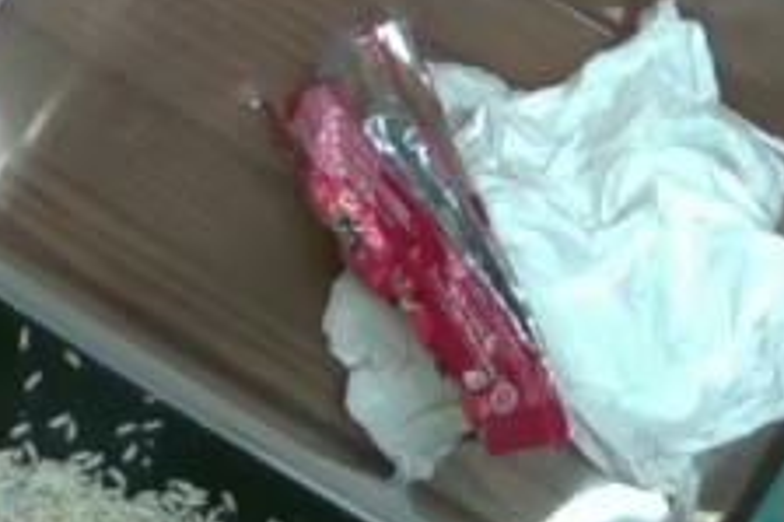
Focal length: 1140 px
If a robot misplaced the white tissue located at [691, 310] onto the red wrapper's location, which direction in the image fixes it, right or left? right
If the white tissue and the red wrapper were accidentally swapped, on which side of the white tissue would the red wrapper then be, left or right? right
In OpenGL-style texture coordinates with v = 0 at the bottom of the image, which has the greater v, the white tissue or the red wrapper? the red wrapper
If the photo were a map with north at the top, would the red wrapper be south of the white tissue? no
